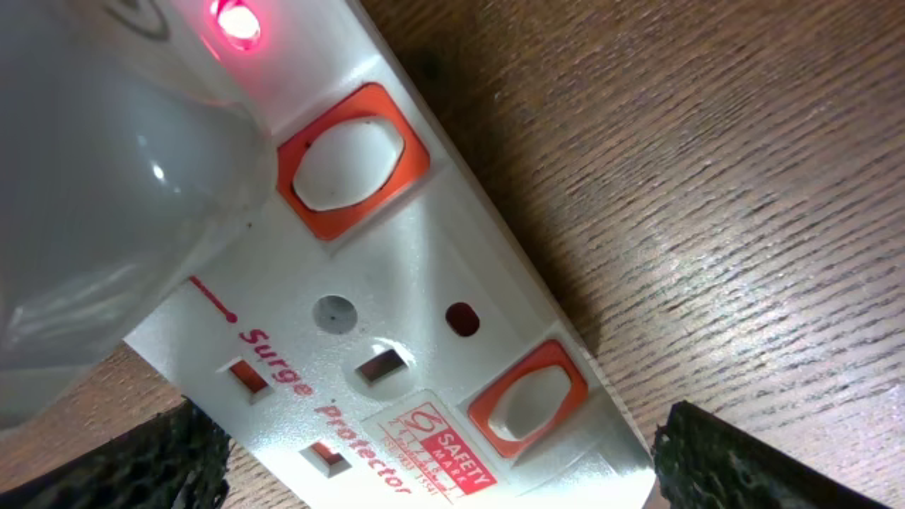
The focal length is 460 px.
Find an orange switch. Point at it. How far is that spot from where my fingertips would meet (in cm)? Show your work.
Where the fingertips would meet: pixel (447, 421), depth ≈ 9.5 cm
Orange switch: pixel (539, 393), depth ≈ 8.6 cm
Forward = object depth - fingertip depth = 8.6 - 9.5 = -0.9 cm
Right of the fingertips ≈ 1.7 cm
Down from the fingertips ≈ -0.8 cm
Straight-line distance = √(forward² + right² + down²) = √((-0.9)² + 1.7² + (-0.8)²) = 2.1 cm
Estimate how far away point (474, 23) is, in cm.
8.3
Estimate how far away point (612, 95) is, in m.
0.088
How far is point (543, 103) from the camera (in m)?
0.088
